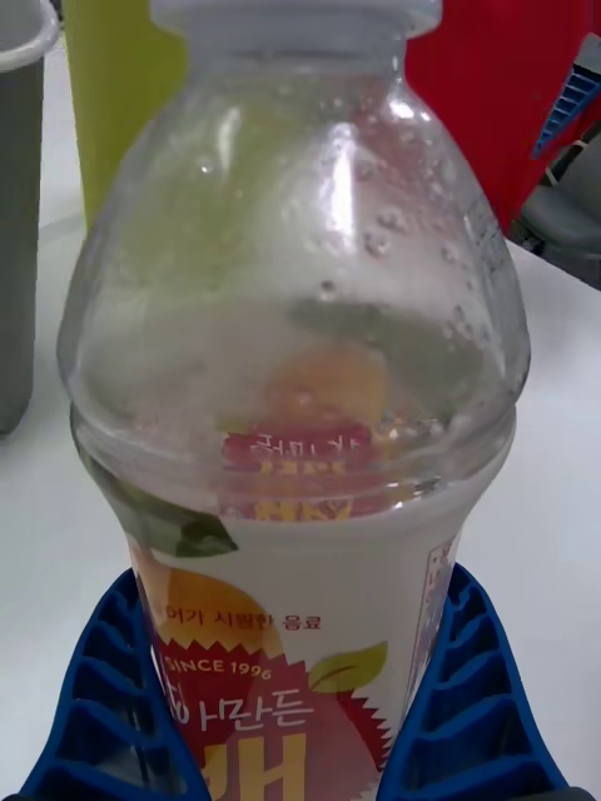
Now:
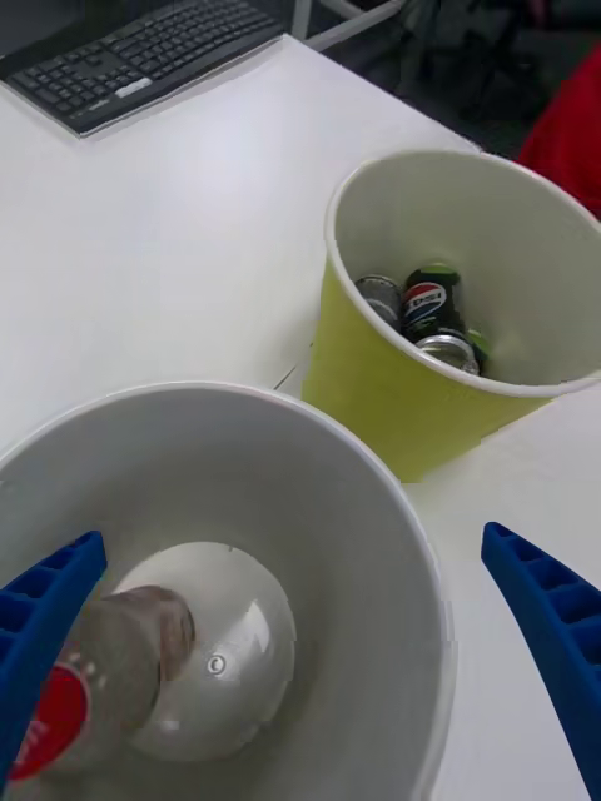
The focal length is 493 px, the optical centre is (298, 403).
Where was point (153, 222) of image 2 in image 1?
out of view
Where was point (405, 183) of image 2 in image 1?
out of view
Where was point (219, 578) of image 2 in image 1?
out of view
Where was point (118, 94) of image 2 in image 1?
out of view
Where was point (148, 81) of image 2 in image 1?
out of view
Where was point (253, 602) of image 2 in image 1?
out of view
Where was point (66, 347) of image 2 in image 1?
out of view
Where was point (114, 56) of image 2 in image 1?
out of view
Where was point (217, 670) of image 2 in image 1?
out of view
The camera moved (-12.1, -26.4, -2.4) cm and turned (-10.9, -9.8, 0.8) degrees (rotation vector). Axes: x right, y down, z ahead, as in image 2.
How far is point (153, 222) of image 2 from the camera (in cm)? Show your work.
Same point in image 1: out of view, so can't triangulate
Depth ≈ 58.6 cm
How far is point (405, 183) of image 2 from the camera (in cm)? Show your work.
Same point in image 1: out of view, so can't triangulate
Depth ≈ 37.5 cm
